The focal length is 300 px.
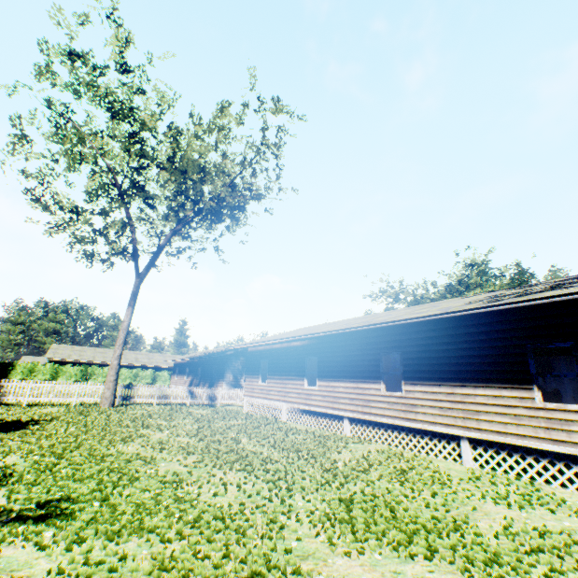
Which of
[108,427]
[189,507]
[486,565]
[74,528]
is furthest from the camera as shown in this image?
[108,427]

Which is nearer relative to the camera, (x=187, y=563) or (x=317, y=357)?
(x=187, y=563)

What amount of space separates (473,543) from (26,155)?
24969 mm

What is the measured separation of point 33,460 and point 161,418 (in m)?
8.26

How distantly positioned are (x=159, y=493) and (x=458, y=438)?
857cm

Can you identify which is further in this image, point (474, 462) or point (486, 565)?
point (474, 462)

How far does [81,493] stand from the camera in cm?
537

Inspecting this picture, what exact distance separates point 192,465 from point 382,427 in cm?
736

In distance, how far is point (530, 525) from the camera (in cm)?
509

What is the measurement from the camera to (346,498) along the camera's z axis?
5.94 m

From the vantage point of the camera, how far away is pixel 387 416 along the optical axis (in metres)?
11.4

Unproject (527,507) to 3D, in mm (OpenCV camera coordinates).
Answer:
(4773, 4395, 5972)

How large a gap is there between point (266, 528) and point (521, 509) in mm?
5149

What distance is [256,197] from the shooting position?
80.4 feet

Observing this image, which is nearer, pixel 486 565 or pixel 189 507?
pixel 486 565

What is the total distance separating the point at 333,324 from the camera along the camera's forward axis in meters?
18.0

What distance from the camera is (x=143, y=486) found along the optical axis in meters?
5.82

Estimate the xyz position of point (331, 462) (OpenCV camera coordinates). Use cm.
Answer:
(119, 486, 829)

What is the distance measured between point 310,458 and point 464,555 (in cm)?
548

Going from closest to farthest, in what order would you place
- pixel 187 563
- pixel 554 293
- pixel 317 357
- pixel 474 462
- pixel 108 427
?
pixel 187 563 < pixel 554 293 < pixel 474 462 < pixel 108 427 < pixel 317 357

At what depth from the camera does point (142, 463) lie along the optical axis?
7.40 meters

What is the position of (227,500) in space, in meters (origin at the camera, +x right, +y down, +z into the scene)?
(-1.14, 3.94, 5.50)

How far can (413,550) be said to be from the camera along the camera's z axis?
4144 mm
